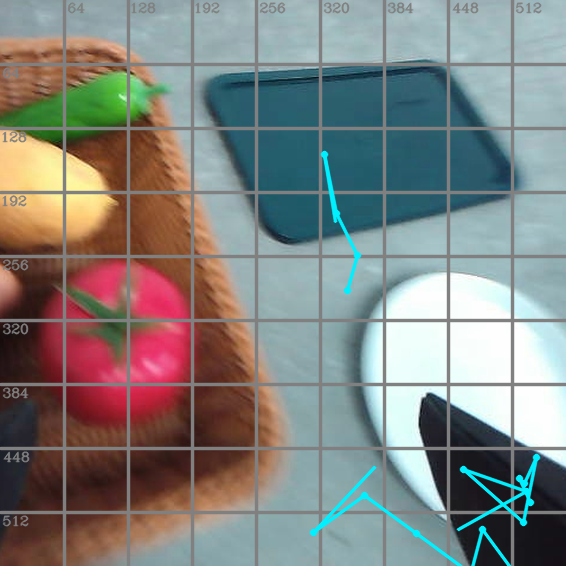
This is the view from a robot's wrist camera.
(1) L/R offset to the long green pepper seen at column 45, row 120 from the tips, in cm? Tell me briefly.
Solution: 11.4 cm to the left or so.
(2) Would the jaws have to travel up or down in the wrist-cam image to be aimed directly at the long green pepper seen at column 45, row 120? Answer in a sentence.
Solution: The answer is up.
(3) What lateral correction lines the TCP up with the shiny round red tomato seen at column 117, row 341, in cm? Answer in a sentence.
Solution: I'd say 5.3 cm to the left.
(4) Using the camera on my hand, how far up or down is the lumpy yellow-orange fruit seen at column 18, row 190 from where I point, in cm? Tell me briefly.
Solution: Should be 1.6 cm up.
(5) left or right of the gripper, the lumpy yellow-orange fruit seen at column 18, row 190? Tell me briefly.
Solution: left
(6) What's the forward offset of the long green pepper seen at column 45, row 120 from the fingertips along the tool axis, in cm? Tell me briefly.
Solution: 24.0 cm more.
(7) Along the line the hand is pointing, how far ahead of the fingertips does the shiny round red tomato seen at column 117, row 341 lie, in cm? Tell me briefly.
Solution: About 11.9 cm, forward only.
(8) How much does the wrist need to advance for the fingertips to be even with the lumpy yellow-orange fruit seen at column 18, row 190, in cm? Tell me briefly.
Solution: Around 17.9 cm to go.
